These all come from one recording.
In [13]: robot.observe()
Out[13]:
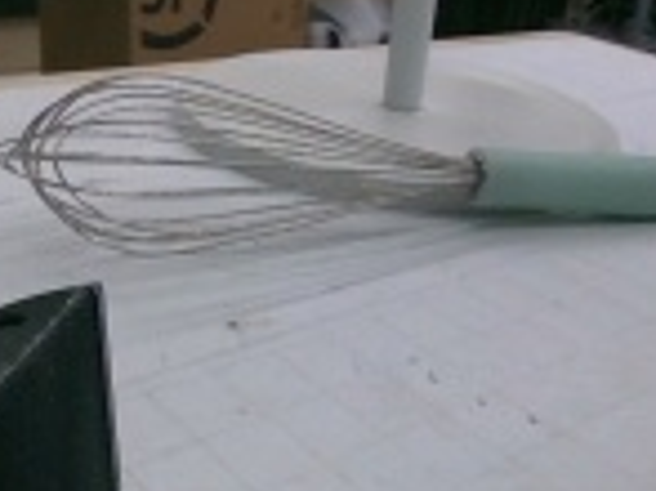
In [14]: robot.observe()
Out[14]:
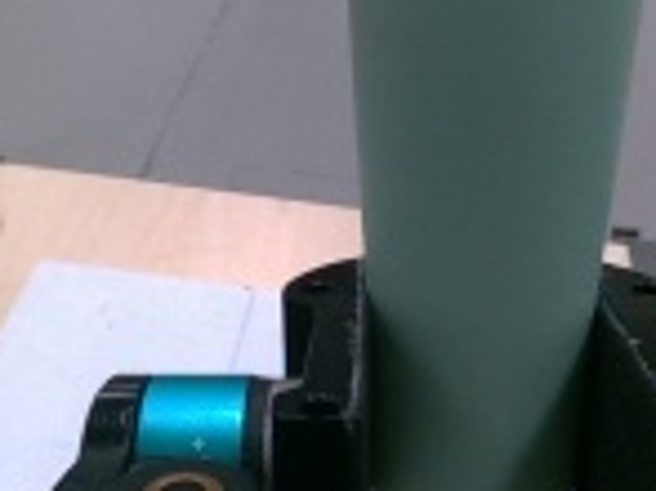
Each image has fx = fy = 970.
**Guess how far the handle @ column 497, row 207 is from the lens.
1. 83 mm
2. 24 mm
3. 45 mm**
1.

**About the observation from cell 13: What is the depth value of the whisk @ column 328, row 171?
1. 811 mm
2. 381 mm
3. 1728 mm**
2.

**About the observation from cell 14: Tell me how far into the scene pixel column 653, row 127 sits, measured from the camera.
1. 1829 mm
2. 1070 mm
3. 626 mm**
1.

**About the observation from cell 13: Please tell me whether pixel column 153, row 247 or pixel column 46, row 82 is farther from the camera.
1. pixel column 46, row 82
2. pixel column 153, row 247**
1.

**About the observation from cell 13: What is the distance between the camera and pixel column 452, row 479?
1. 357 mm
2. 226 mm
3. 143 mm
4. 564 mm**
2.

